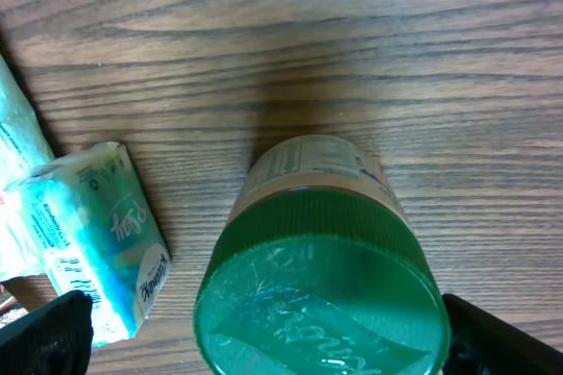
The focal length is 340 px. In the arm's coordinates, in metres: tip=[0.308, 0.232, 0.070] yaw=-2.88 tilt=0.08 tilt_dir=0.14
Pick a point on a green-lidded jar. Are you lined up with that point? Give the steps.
Green-lidded jar: at (320, 292)
Spot straight below the gripper: (269, 310)
Error right in the picture ≈ 0.012 m
Error up in the picture ≈ 0.014 m
Picture right, in the arm's axes = (cos(yaw), sin(yaw)) = (cos(-2.88), sin(-2.88)) = (-0.966, -0.259)
Picture up, in the arm's axes = (-sin(yaw), cos(yaw)) = (0.259, -0.966)
Move = error right · picture right + error up · picture up = 0.012 · (-0.966, -0.259) + 0.014 · (0.259, -0.966) = (-0.008, -0.017) m
New position = tip + move = (0.308, 0.232) + (-0.008, -0.017) = (0.300, 0.215) m
Length of the move = √((-0.008)² + (-0.017)²) = 0.019 m
Lined up (within 0.02 m)? 0.019 < 0.02, so yes
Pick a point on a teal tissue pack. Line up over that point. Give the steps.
Teal tissue pack: at (97, 250)
Spot straight below the gripper: (269, 310)
Error right in the picture ≈ -0.070 m
Error up in the picture ≈ -0.006 m, after correcting for the viewing angle (in raw pixels, the point is above the landing spot)
Picture right, in the arm's axes = (cos(yaw), sin(yaw)) = (cos(-2.88), sin(-2.88)) = (-0.966, -0.259)
Picture up, in the arm's axes = (-sin(yaw), cos(yaw)) = (0.259, -0.966)
Move = error right · picture right + error up · picture up = -0.070 · (-0.966, -0.259) + (-0.006) · (0.259, -0.966) = (0.066, 0.024) m
New position = tip + move = (0.308, 0.232) + (0.066, 0.024) = (0.374, 0.256) m
Length of the move = √(0.066² + 0.024²) = 0.070 m
Lined up before the move (within 0.02 m)? 0.070 ≥ 0.02, so no
